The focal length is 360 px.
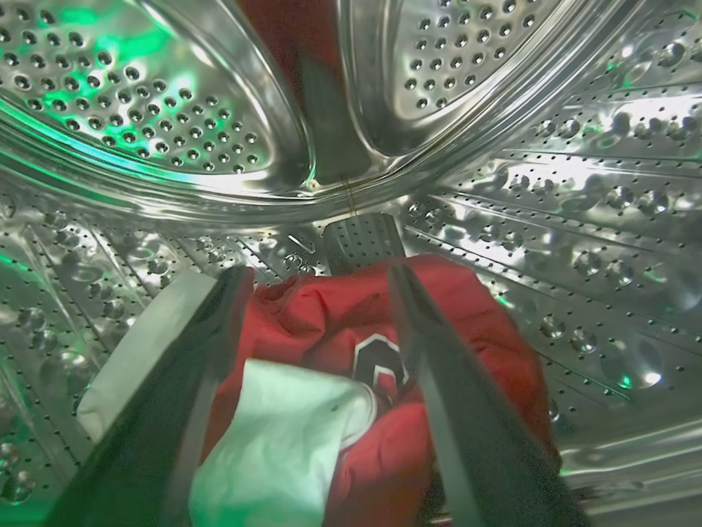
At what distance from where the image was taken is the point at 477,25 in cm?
26.7

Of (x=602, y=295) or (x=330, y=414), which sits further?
(x=602, y=295)

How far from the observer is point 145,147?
28.0 cm

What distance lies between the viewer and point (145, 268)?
0.858ft

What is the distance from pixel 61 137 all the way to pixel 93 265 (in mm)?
100

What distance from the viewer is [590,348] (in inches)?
8.65

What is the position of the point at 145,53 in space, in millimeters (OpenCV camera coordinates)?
(-146, -150, 240)

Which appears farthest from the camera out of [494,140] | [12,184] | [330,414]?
[494,140]

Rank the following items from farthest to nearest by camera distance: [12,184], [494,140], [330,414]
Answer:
[494,140] > [12,184] > [330,414]

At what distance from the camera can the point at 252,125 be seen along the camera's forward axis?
12.04 inches

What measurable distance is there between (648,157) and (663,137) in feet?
0.050

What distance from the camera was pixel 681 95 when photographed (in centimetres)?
23.5

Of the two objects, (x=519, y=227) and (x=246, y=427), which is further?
(x=519, y=227)

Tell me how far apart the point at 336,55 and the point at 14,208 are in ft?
0.824

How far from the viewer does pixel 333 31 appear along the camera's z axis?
0.830ft

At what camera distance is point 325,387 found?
0.186 m

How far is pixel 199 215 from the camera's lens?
0.306 meters

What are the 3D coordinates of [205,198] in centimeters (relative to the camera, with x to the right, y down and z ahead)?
(-12.9, -5.7, 30.9)

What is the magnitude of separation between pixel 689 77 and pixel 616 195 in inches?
3.42

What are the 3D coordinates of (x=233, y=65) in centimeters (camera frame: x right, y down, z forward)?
(-9.0, -15.2, 26.6)

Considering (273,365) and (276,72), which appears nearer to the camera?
(273,365)

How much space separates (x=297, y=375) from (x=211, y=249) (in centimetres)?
15.5

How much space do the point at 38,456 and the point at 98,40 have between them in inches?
10.17
